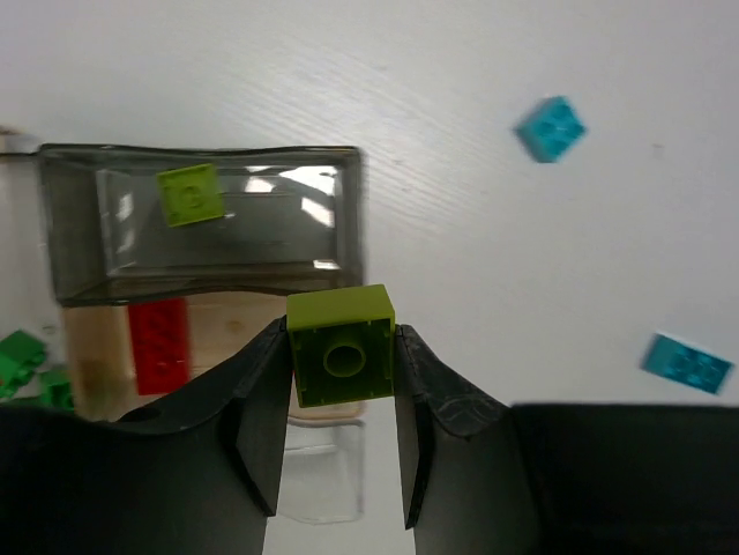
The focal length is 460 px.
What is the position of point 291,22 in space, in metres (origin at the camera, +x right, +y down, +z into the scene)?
(-0.042, -0.159, 0.275)

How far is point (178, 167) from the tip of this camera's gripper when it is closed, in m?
0.179

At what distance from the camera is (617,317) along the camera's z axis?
1.217 feet

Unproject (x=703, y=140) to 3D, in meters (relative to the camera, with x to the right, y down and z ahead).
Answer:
(0.263, -0.108, 0.344)

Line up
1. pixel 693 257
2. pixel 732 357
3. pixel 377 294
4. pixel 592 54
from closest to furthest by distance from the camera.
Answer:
1. pixel 377 294
2. pixel 592 54
3. pixel 693 257
4. pixel 732 357

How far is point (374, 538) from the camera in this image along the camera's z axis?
38.5cm

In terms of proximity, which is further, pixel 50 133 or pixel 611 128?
pixel 611 128

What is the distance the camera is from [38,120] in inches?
10.45

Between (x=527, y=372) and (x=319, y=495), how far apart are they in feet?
0.642

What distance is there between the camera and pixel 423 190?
12.44 inches

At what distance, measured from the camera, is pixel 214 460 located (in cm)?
6.7

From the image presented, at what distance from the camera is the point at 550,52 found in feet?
1.007

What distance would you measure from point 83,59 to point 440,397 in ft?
0.959

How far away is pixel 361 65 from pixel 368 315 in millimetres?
215

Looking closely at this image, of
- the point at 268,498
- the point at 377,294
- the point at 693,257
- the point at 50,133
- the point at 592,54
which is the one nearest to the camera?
the point at 268,498

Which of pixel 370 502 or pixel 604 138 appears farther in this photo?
pixel 370 502

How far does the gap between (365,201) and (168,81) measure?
143 millimetres

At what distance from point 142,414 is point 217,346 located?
0.829ft

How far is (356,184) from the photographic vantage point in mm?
245

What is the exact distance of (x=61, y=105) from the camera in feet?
0.871

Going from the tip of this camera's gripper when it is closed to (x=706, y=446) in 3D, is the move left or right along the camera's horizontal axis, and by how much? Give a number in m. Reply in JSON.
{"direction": "right", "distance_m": 0.030}

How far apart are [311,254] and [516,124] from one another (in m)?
0.170

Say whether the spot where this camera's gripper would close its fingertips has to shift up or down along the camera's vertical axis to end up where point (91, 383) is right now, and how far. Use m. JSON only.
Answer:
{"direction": "down", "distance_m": 0.042}

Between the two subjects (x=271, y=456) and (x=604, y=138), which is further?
(x=604, y=138)

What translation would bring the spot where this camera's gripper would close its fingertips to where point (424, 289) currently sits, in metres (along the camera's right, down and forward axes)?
(0.052, -0.011, 0.186)

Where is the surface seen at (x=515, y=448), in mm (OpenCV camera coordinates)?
(14, 15, 40)

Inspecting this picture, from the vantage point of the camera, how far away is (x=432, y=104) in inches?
11.90
